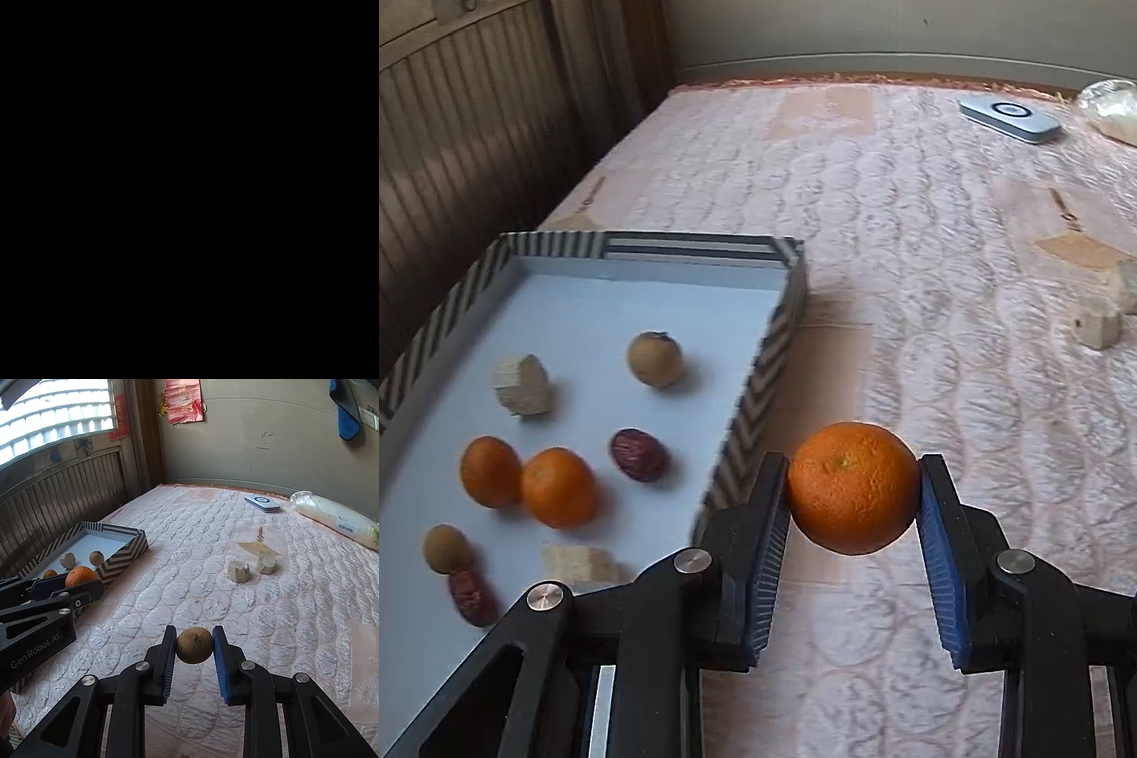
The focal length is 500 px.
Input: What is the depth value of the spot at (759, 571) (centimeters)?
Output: 8.2
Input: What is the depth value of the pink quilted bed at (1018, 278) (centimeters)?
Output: 25.6
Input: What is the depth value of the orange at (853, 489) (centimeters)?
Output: 10.2
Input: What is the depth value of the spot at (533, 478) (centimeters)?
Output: 18.7
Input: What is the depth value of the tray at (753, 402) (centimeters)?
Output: 19.6
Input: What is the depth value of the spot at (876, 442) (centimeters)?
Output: 10.8
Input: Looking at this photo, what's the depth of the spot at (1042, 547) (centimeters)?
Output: 16.0
